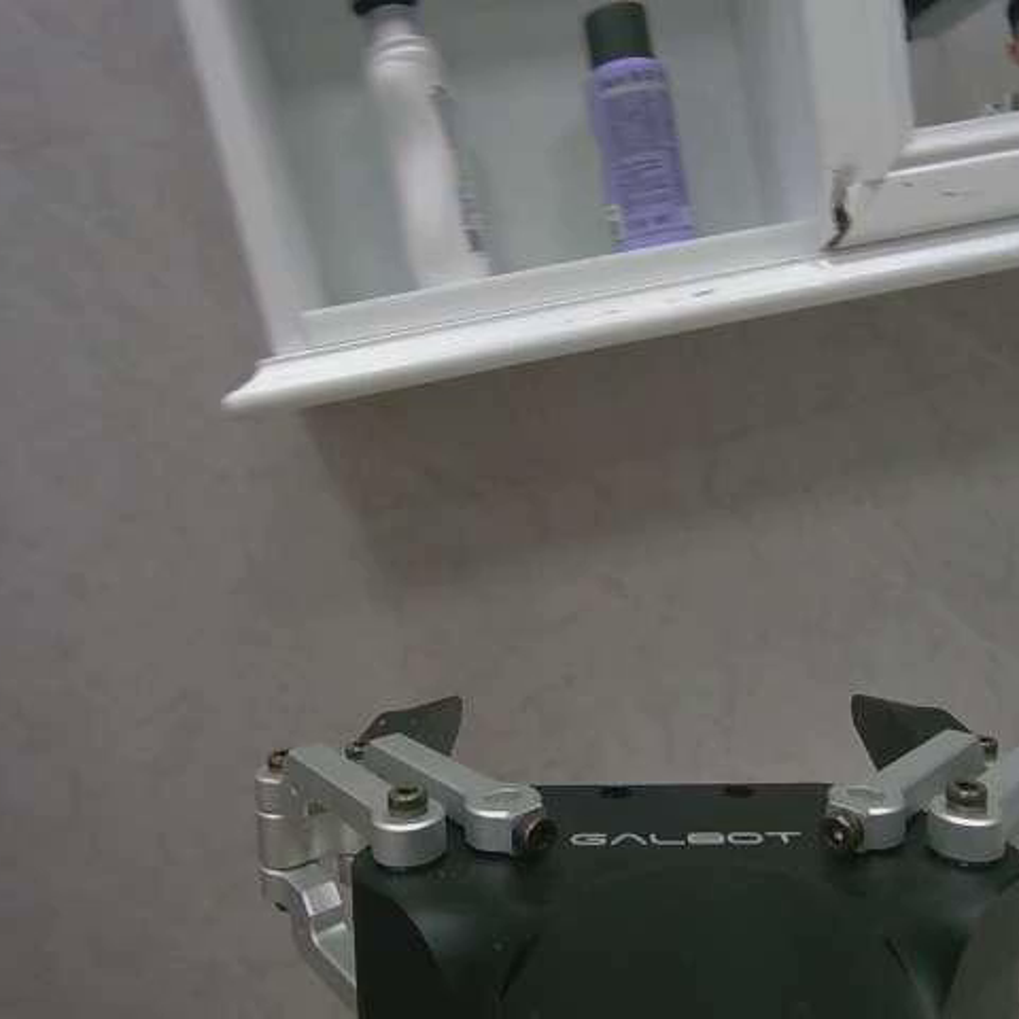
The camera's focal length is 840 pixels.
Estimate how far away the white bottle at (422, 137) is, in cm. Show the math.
True size ≈ 3.4 cm
Edge pixels: (387, 146), (453, 131)
Size in pixels = √((453 − 387)² + (146 − 131)²) = 68 px
Distance from the camera = focal length × true size / size in pixels = 840 × 3.4 / 68 = 42.0 cm
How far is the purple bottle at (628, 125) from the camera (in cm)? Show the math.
True size ≈ 4.0 cm
Edge pixels: (596, 131), (673, 117)
Size in pixels = √((673 − 596)² + (131 − 117)²) = 78 px
Distance from the camera = focal length × true size / size in pixels = 840 × 4.0 / 78 = 43.1 cm
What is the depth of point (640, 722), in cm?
57.0
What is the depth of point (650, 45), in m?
0.42
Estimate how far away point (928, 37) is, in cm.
43.4
